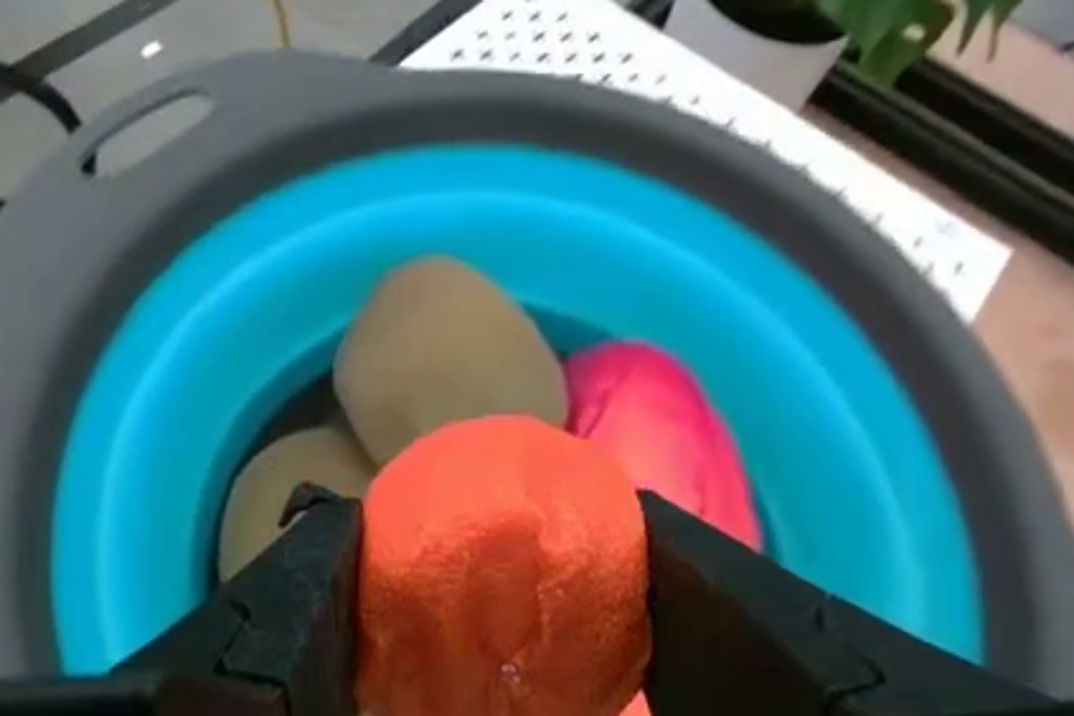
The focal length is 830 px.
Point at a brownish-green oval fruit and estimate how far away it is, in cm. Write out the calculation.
Position in the image: (445, 356)
Endpoints: (334, 376), (538, 331)
Size in pixels = √((538 - 334)² + (376 - 331)²) = 209 px
True size ≈ 4.6 cm
Distance = focal length × true size / size in pixels = 830 × 4.6 / 209 = 18.3 cm
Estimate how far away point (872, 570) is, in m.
0.179
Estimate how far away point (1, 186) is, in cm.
143.2
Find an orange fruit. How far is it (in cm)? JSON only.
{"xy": [501, 567], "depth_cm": 8.8}
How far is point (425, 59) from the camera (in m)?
0.310
